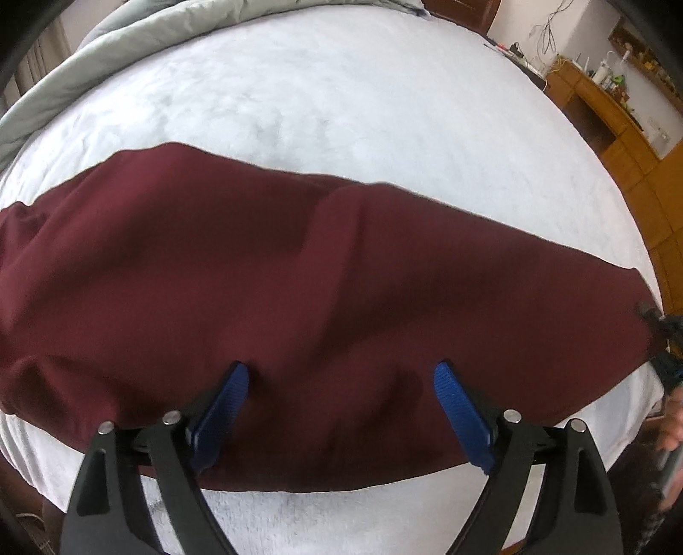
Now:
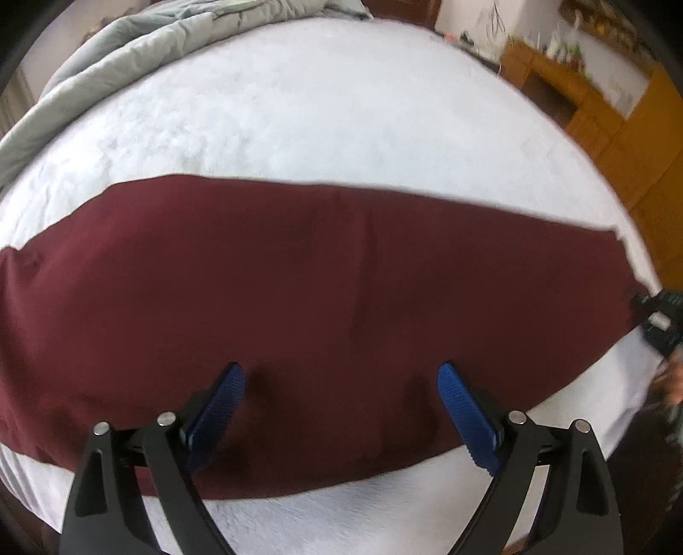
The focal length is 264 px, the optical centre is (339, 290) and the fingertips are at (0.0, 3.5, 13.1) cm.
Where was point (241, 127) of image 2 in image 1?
[317, 106]
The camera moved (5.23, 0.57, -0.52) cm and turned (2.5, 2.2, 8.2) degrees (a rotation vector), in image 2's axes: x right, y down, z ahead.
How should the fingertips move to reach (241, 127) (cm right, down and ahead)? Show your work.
In image 1: (317, 106)
Lens distortion: too large to triangulate
Estimated depth ≈ 23.8 cm
Right of the camera ≈ -10.9 cm
Down from the camera ≈ -18.2 cm
Offset = (right, down, depth) - fingertips = (-10.9, -18.2, 23.8) - (0.0, 3.5, 13.1) = (-10.9, -21.7, 10.7) cm
Would the fingertips close on that exact spot? no
